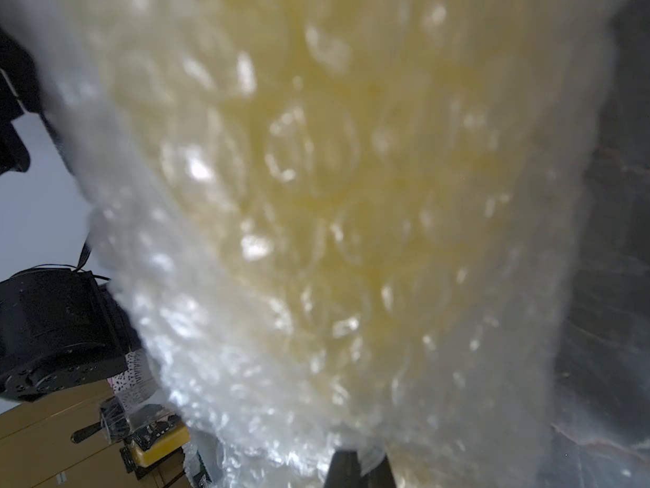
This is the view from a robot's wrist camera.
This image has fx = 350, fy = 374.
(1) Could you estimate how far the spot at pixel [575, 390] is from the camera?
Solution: 3.4 inches
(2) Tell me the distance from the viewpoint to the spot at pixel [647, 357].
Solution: 2.8 inches
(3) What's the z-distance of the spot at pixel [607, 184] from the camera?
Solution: 2.8 inches
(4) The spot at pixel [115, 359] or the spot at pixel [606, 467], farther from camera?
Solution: the spot at pixel [115, 359]
